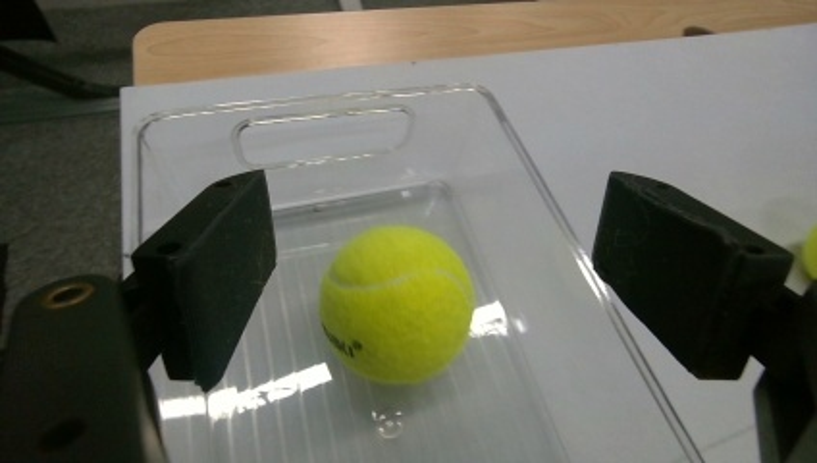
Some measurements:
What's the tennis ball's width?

Approx. 0.060 meters.

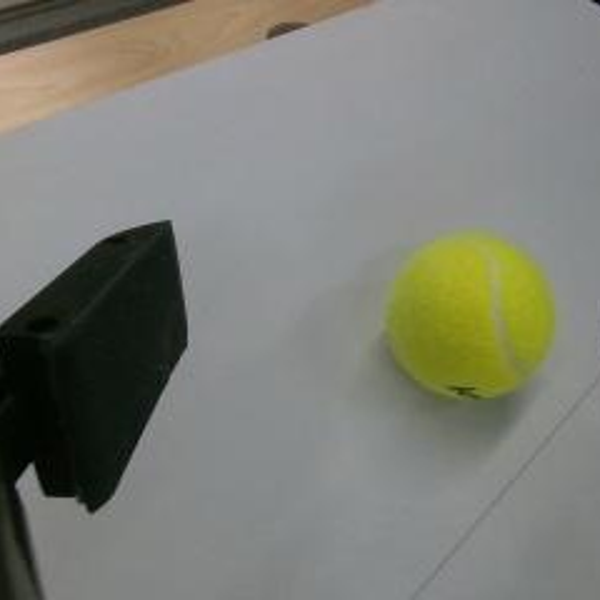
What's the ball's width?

Approx. 0.063 meters.

